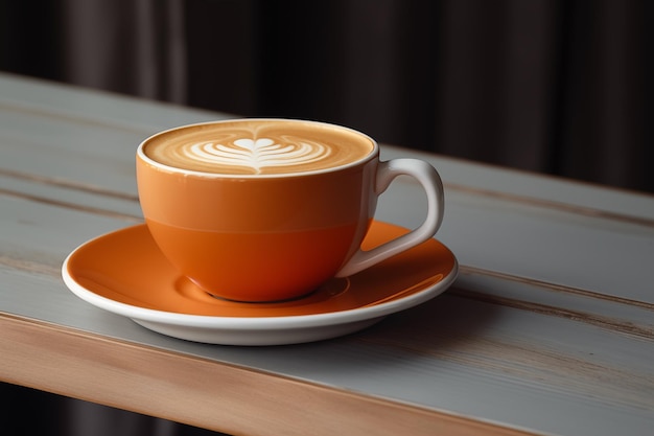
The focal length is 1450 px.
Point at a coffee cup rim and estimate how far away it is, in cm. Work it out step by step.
Position in the image: (257, 176)
Edges: (138, 155), (378, 151)
Size in pixels = √((378 − 138)² + (155 − 151)²) = 240 px
Real size ≈ 9.7 cm
Distance from the camera = focal length × real size ÷ size in pixels = 1450 × 9.7 ÷ 240 = 58.6 cm
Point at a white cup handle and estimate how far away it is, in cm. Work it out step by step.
Position in the image: (413, 235)
Edges: (350, 275), (430, 165)
Size in pixels = √((430 − 350)² + (275 − 165)²) = 136 px
Real size ≈ 5.5 cm
Distance from the camera = focal length × real size ÷ size in pixels = 1450 × 5.5 ÷ 136 = 58.6 cm
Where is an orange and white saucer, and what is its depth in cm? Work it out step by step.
Position in the image: (231, 322)
Edges: (65, 281), (438, 294)
Size in pixels = √((438 − 65)² + (294 − 281)²) = 373 px
Real size ≈ 14.9 cm
Distance from the camera = focal length × real size ÷ size in pixels = 1450 × 14.9 ÷ 373 = 57.9 cm
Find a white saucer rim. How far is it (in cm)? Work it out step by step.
Position in the image: (253, 322)
Edges: (68, 288), (444, 291)
Size in pixels = √((444 − 68)² + (291 − 288)²) = 376 px
Real size ≈ 14.1 cm
Distance from the camera = focal length × real size ÷ size in pixels = 1450 × 14.1 ÷ 376 = 54.4 cm
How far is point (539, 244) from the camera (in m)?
0.709
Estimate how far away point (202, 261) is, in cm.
57.1
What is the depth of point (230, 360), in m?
0.543
